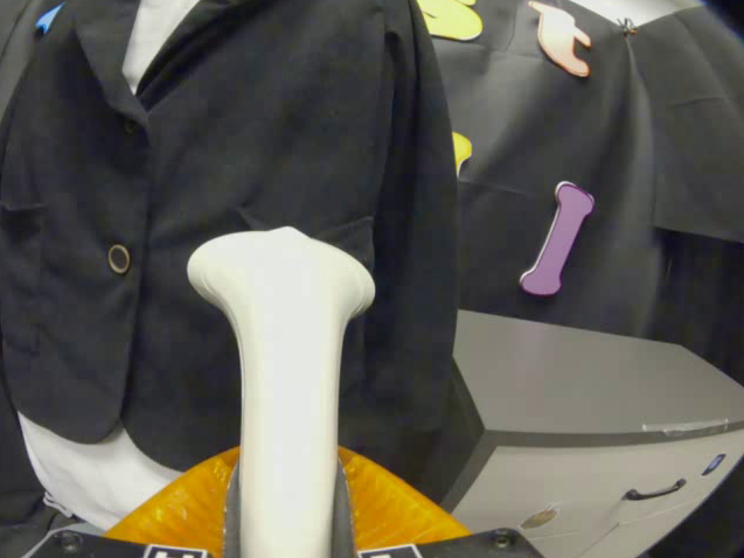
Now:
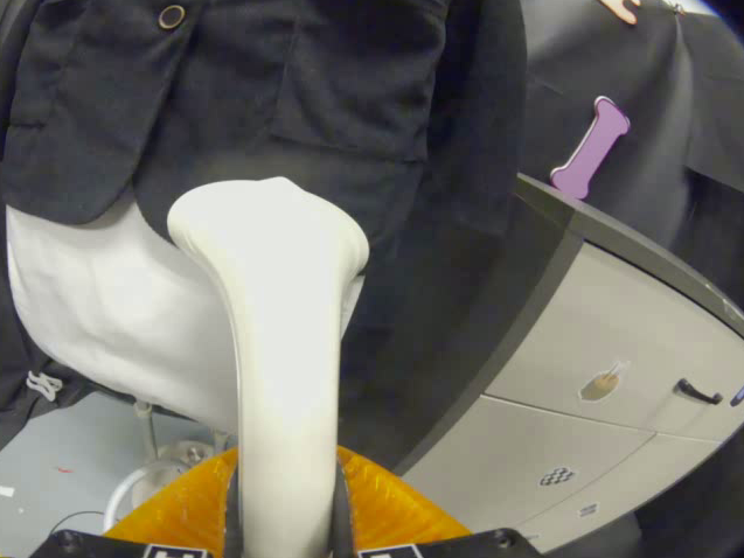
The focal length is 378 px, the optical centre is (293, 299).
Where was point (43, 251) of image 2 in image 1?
[57, 451]
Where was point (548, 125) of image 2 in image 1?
[512, 228]
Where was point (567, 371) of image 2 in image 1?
[513, 518]
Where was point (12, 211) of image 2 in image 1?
[24, 416]
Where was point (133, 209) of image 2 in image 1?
[124, 435]
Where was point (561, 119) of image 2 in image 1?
[523, 219]
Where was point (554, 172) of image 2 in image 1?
[523, 277]
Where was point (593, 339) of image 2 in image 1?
[534, 494]
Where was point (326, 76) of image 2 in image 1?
hidden
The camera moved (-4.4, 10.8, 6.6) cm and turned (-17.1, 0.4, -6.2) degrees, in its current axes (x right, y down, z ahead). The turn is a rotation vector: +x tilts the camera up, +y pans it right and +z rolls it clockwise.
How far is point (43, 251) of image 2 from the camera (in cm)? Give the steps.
In image 1: (57, 451)
Lens distortion: too large to triangulate
Estimated depth ≈ 27.9 cm
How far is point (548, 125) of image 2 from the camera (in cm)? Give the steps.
In image 1: (512, 228)
Lens distortion: too large to triangulate
Estimated depth ≈ 57.1 cm
